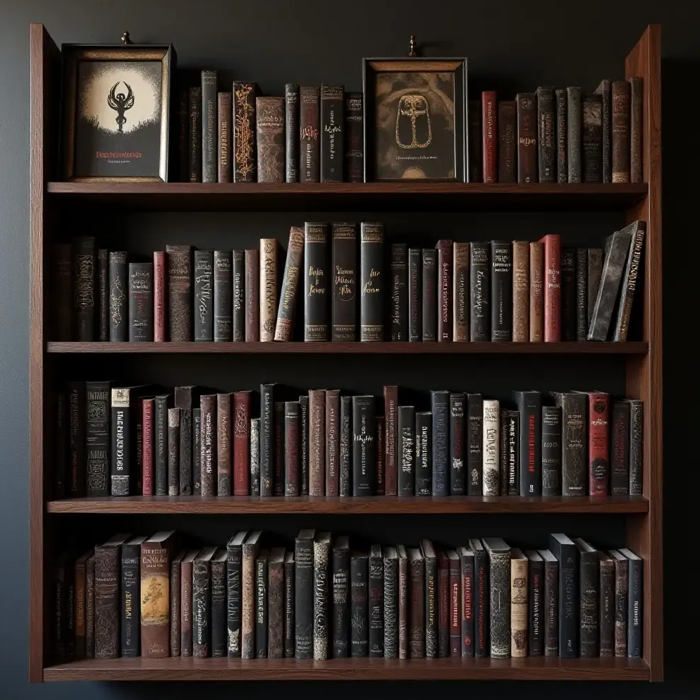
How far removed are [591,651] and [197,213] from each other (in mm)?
1444

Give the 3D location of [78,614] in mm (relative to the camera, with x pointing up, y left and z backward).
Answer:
(-630, 647, -1649)

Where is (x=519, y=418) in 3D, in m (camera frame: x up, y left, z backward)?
(-0.16, -0.40, -1.64)

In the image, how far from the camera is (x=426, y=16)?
180 cm

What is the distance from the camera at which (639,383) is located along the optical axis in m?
1.65

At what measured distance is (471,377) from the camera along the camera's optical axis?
5.93 ft

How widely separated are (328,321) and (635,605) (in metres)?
0.97

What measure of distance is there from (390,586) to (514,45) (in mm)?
1400

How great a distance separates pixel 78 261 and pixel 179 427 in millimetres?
462

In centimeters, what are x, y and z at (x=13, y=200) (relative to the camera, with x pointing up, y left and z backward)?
(40, 89, -183)

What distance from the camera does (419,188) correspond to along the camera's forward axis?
1570 millimetres

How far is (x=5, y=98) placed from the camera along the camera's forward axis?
1.82 m

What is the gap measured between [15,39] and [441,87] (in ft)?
3.73

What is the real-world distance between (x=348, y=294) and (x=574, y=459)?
655mm

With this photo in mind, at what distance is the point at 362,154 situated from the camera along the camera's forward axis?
64.1 inches

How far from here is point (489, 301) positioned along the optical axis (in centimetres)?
162

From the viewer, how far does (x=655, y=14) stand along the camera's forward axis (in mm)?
1799

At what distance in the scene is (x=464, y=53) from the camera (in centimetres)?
180
